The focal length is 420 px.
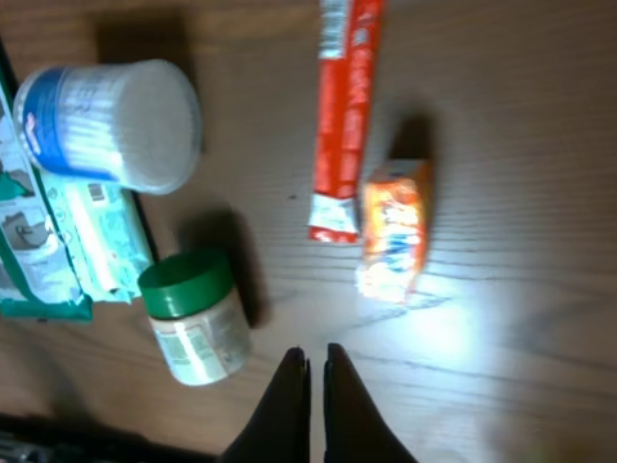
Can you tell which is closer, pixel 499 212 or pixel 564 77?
pixel 564 77

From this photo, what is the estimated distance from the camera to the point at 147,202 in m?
0.335

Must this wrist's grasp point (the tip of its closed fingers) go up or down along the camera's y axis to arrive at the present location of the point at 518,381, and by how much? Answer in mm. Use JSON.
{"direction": "down", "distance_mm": 69}

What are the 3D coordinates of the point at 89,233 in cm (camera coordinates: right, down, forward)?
(-17.8, 0.2, 33.7)

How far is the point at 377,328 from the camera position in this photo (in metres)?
0.309

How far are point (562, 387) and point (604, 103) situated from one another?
0.184 metres

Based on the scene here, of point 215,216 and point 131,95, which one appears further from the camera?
point 215,216

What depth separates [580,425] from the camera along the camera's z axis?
285mm

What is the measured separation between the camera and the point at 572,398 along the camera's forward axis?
279 mm

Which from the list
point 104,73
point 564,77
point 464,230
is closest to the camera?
point 564,77

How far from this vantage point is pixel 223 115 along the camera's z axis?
0.932ft

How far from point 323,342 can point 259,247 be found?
0.092m

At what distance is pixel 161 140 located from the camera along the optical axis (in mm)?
256

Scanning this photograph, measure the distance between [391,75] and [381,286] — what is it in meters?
0.121

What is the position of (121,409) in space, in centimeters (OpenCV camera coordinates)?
(-20.9, 19.9, 46.4)

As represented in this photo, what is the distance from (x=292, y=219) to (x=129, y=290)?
164 millimetres

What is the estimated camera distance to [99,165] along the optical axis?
0.788 feet

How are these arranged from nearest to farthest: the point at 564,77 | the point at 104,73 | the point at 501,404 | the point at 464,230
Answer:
the point at 564,77
the point at 104,73
the point at 464,230
the point at 501,404

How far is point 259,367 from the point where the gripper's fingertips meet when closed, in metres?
0.287

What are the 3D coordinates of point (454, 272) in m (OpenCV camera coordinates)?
(0.095, 0.026, 0.273)

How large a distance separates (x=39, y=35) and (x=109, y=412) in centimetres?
39.1

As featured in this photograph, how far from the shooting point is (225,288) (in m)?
0.300

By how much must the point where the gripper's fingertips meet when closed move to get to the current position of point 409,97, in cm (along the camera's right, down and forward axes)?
(5.9, -11.2, 14.5)

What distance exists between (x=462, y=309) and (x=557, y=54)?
161 mm

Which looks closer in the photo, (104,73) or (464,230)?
(104,73)

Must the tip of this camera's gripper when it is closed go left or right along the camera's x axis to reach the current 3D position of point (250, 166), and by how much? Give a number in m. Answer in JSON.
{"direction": "left", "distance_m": 0.041}

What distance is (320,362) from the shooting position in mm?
340
